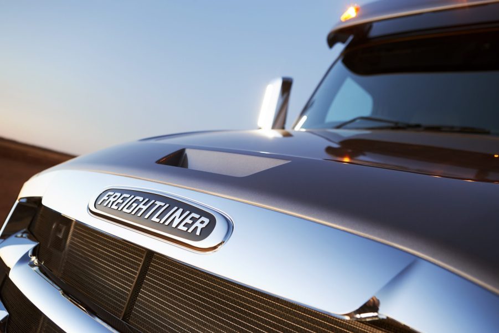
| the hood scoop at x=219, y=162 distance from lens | 1955 mm |
